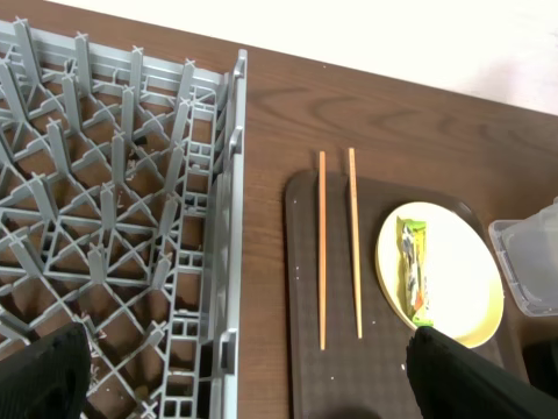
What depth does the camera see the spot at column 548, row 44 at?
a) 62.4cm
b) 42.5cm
a
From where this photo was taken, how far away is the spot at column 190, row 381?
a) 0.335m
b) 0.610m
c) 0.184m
a
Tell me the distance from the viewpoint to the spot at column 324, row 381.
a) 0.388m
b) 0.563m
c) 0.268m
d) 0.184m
a
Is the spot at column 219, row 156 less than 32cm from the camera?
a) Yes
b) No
b
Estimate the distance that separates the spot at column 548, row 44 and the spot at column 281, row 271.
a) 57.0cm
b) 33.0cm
a
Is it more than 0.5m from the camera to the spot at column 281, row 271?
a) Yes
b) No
b
